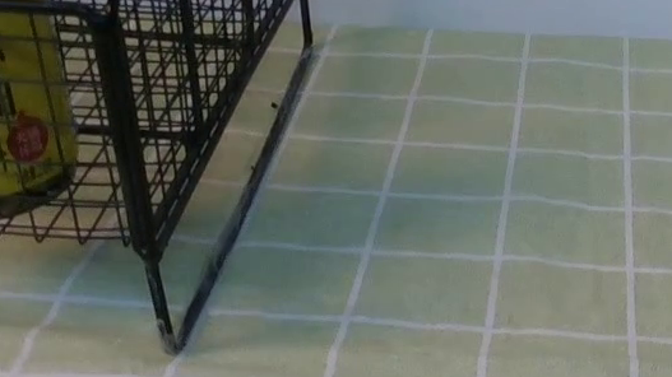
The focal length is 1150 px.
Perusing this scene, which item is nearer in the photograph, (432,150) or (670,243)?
(670,243)

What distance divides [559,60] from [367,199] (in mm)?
155

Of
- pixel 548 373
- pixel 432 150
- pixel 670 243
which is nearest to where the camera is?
pixel 548 373

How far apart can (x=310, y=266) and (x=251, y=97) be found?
0.442 feet

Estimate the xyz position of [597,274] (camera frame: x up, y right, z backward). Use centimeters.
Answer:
(-3.2, 9.6, -41.8)

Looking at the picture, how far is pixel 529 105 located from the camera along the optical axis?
20.91 inches

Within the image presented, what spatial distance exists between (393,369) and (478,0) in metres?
0.27

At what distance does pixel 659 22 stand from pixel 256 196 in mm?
241

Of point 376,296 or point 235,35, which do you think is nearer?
point 376,296

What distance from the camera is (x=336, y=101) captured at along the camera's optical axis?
54.0 centimetres

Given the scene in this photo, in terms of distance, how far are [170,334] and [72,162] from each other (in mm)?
82

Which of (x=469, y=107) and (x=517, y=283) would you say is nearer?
(x=517, y=283)

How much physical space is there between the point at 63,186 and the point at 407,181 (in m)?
0.13

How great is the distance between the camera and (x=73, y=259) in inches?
17.43

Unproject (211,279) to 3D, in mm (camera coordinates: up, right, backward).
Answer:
(-33, -44, -424)

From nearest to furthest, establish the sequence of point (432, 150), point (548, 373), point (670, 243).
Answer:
point (548, 373), point (670, 243), point (432, 150)

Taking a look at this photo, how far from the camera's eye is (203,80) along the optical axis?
487 millimetres

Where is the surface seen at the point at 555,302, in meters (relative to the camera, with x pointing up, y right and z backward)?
(-0.041, 0.077, -0.404)

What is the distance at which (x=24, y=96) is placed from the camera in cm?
41.1

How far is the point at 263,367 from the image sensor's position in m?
0.38

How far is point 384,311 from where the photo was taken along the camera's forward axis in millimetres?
405

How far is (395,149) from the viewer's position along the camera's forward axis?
0.50 metres

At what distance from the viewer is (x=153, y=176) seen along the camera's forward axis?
0.44 metres
